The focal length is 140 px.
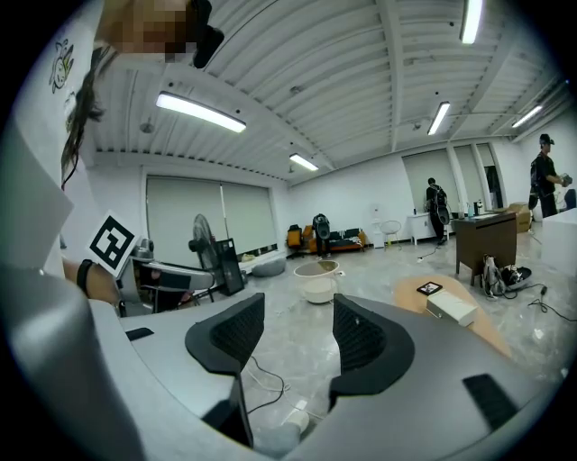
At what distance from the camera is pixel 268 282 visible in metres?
2.731

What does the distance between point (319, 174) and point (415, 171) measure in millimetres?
3062

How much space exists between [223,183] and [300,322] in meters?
3.614

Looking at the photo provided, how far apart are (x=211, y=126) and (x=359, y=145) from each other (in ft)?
11.352

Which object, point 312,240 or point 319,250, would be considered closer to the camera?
point 319,250

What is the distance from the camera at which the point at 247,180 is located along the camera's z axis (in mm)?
3686

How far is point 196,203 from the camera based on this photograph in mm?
2683

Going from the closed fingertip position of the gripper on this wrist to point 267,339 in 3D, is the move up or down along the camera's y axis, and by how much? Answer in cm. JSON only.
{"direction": "down", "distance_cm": 102.7}

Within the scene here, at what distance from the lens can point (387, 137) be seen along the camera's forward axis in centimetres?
270.9

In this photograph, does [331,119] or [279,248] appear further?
[279,248]

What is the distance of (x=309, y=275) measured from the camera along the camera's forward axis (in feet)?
6.297

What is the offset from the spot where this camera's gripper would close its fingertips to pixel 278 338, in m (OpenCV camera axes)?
(-0.170, 1.002, 0.985)

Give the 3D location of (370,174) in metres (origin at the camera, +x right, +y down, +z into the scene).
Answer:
(2.301, -1.723, 3.711)

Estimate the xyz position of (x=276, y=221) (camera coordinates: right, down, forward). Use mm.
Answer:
(-684, -300, 4569)

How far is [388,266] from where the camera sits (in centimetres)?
218.2

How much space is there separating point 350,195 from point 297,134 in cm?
261.4

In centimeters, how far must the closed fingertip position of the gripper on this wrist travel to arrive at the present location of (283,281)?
273.5

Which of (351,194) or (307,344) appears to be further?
(351,194)

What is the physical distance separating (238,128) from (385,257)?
370.7 cm

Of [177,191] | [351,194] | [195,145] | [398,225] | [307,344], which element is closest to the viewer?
[307,344]

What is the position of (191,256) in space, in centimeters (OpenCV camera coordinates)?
(-227.8, 57.4, 248.6)

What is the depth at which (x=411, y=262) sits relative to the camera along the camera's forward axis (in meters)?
2.032

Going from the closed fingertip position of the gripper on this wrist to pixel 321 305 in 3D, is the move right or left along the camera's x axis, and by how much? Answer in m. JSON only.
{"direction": "right", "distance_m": 0.320}

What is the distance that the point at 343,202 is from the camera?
426.6 cm

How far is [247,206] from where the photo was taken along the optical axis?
385.6 cm

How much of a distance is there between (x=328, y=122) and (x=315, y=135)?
0.444m

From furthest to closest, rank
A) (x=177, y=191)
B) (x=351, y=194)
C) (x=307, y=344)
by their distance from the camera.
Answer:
(x=351, y=194) → (x=177, y=191) → (x=307, y=344)
